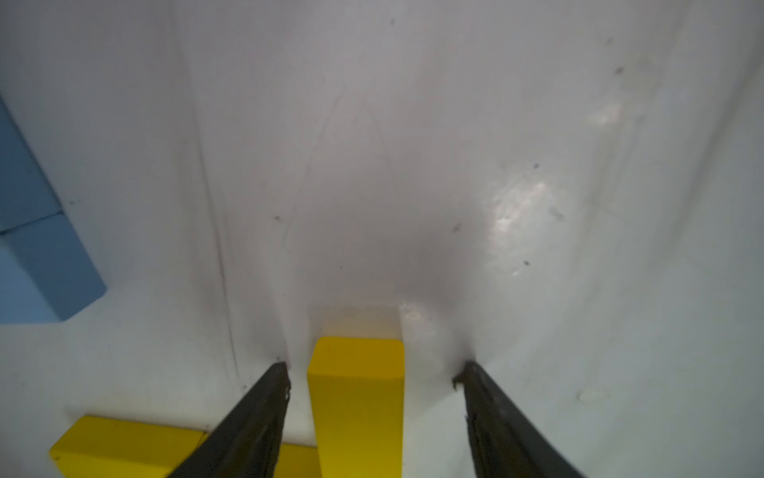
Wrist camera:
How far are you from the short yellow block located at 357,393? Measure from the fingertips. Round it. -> About 2 centimeters from the short yellow block located at 357,393.
